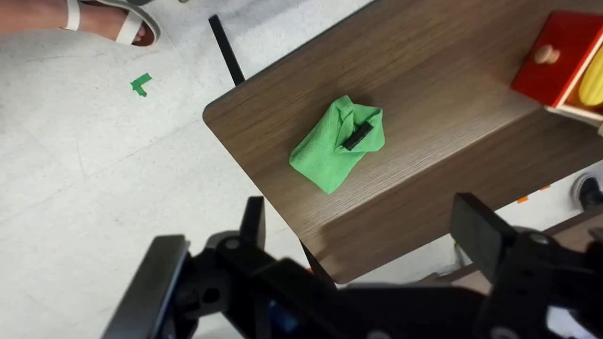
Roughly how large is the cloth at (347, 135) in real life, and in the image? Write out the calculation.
Real size ≈ 15.3 cm
Endpoints: (311, 180), (372, 106)
Size in pixels = √((372 - 311)² + (180 - 106)²) = 96 px
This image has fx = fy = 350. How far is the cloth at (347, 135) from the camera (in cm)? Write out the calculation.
Distance = focal length × real size / size in pixels = 350 × 15.3 / 96 = 55.8 cm
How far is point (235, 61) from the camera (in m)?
1.030
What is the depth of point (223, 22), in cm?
111.8
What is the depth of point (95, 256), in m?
1.527
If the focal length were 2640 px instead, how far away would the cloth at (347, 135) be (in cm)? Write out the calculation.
Distance = focal length × real size / size in pixels = 2640 × 15.3 / 96 = 420.8 cm
